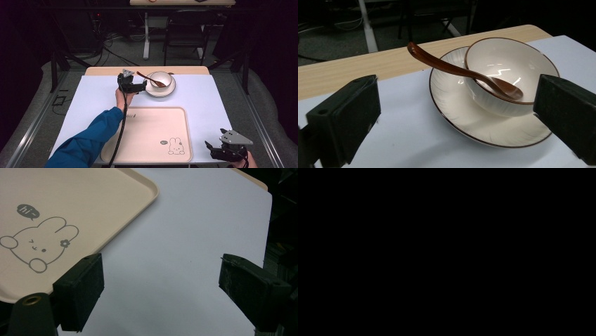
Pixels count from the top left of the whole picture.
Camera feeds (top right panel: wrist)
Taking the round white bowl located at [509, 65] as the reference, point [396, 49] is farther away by 108 millimeters.
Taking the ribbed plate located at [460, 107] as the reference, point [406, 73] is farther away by 72 millimeters.
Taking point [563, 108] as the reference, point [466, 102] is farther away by 163 millimeters.
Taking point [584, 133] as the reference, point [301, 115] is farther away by 144 millimeters.
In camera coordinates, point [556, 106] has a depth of 83 millimeters.
